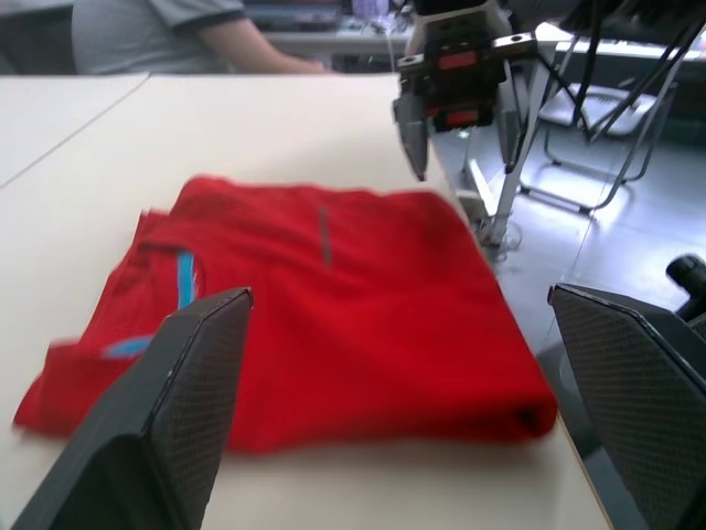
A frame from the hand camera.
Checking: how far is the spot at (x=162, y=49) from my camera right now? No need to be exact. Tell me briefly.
0.88 m from the camera.
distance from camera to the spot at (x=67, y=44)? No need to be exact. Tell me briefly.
Somewhere near 0.91 m.
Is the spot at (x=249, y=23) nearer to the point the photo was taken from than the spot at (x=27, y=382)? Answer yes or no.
no
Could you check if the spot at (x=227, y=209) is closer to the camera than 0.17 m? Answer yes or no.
no
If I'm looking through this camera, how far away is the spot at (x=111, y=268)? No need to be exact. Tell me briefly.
Somewhere near 0.28 m.
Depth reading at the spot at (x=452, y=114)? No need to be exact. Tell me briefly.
Approximately 0.28 m.
